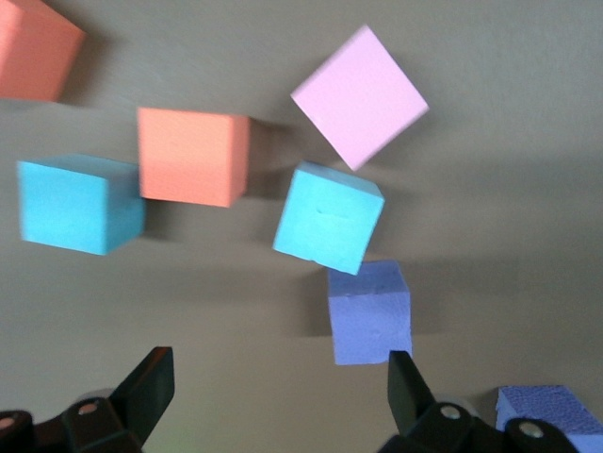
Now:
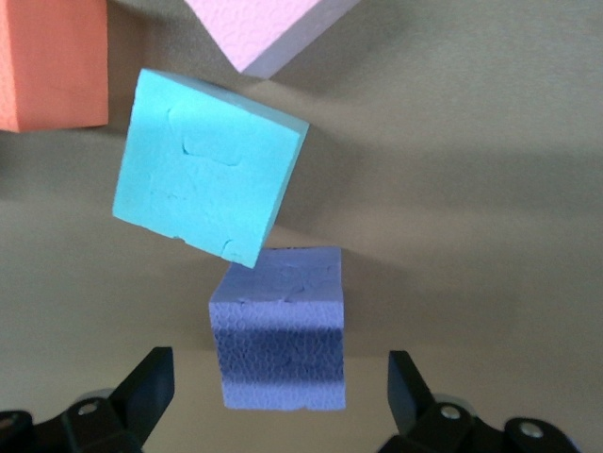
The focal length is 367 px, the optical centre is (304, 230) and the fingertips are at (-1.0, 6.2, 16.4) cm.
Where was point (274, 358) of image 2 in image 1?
[368, 330]
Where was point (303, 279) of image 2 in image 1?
[380, 280]
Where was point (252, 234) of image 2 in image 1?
[355, 255]
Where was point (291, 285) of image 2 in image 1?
[374, 284]
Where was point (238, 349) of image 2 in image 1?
[346, 325]
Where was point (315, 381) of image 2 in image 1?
[393, 343]
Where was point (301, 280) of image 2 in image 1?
[379, 281]
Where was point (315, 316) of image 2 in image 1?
[393, 301]
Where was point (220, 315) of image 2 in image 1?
[336, 304]
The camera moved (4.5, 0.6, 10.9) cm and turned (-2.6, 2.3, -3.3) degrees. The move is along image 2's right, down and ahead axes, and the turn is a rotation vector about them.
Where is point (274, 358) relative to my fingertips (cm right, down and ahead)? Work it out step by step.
Match in image 1: (368, 330)
Lens distortion: small
With the camera's turn undone = (368, 330) rotated by (2.6, -2.3, 3.3) degrees = (347, 315)
Parallax in x = 347 - 274 = 73 px
Pixels from centre = 347 - 304 = 43 px
Depth = (focal length * move right - pixels from centre * move ahead) / parallax = (367 * 4.5 - 43 * 10.9) / 73 = (1651.5 - 468.7) / 73 = 1182.8 / 73 = 16.2 cm
Right of the camera = (x - centre x) * depth / focal length = (274 - 304) * 16.2 / 367 = -1.3 cm
Down from the camera = (y - centre y) * depth / focal length = (358 - 230) * 16.2 / 367 = 5.7 cm
Offset = (right, down, depth) - fingertips = (-1.3, 5.7, 16.2) - (-1.0, 6.2, 16.4) = (-0.3, -0.5, -0.2) cm
Between the fingers? yes
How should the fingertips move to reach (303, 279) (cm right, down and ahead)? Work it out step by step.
Match in image 1: (380, 280)
Lens distortion: small
With the camera's turn undone = (380, 280) rotated by (2.6, -2.3, 3.3) degrees = (362, 267)
Parallax in x = 362 - 303 = 59 px
Pixels from centre = 362 - 304 = 58 px
Depth = (focal length * move right - pixels from centre * move ahead) / parallax = (367 * 4.5 - 58 * 10.9) / 59 = (1651.5 - 632.2) / 59 = 1019.3 / 59 = 17.3 cm
Right of the camera = (x - centre x) * depth / focal length = (303 - 304) * 17.3 / 367 = 0.0 cm
Down from the camera = (y - centre y) * depth / focal length = (279 - 230) * 17.3 / 367 = 2.3 cm
Offset = (right, down, depth) - fingertips = (0.0, 2.3, 17.3) - (-1.0, 6.2, 16.4) = (1.0, -3.9, 0.9) cm
Between the fingers? no
